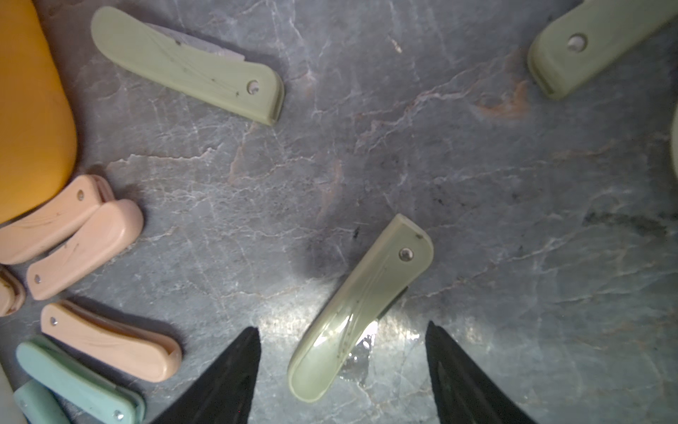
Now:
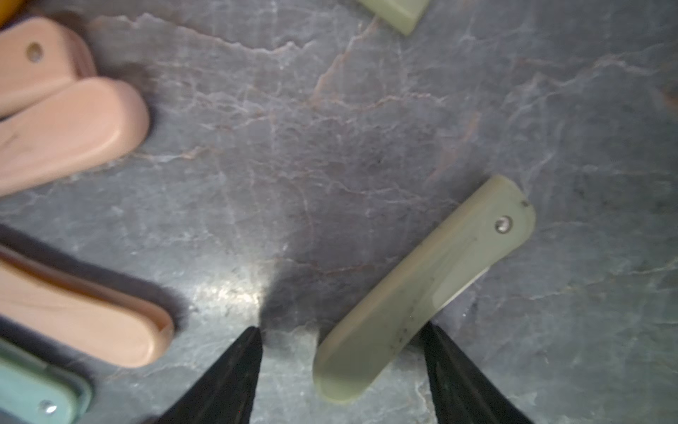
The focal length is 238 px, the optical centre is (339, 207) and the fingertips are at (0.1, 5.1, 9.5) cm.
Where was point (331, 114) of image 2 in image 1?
[243, 186]
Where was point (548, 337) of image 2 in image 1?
[455, 327]
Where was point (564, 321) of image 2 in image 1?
[465, 312]
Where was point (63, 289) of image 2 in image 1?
[113, 332]
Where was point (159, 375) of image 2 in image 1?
[180, 388]
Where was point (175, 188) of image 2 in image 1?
[165, 255]
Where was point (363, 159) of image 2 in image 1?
[271, 212]
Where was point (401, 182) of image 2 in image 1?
[300, 222]
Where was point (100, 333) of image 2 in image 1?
[137, 360]
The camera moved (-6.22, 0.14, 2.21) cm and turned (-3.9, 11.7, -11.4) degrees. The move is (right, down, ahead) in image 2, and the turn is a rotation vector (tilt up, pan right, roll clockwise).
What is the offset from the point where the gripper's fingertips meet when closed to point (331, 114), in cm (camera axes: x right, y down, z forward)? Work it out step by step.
Match in image 1: (243, 186)
Lens distortion: small
With the camera's turn undone = (243, 186) rotated by (3.9, -11.7, 11.4) degrees = (188, 140)
Disparity in x = 188 - 331 = -143 px
Pixels from centre = 188 - 339 = -151 px
Depth = (focal length * move right - pixels from centre * move ahead) / disparity = (238 * (-6.22) - (-151) * 2.21) / (-143) = (-1480.36 - (-333.71)) / (-143) = -1146.65 / (-143) = 8.0 cm
Right of the camera ≈ -0.3 cm
Down from the camera ≈ -2.9 cm
From the fingertips = (right, down, depth) - fingertips = (-0.3, -2.9, 8.0) - (0.1, 5.1, 9.5) = (-0.4, -8.0, -1.5) cm
Is that point where the fingertips would close? no
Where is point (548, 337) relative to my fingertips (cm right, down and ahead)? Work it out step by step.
Match in image 1: (455, 327)
Lens distortion: small
With the camera's turn undone = (455, 327) rotated by (3.9, -11.7, 11.4) degrees = (376, 315)
Disparity in x = 376 - 548 = -172 px
Pixels from centre = 376 - 339 = 37 px
Depth = (focal length * move right - pixels from centre * move ahead) / disparity = (238 * (-6.22) - 37 * 2.21) / (-172) = (-1480.36 - 81.77) / (-172) = -1562.13 / (-172) = 9.1 cm
Right of the camera ≈ 8.0 cm
Down from the camera ≈ 4.6 cm
From the fingertips = (right, down, depth) - fingertips = (8.0, 4.6, 9.1) - (0.1, 5.1, 9.5) = (7.9, -0.5, -0.4) cm
Is that point where the fingertips would close? no
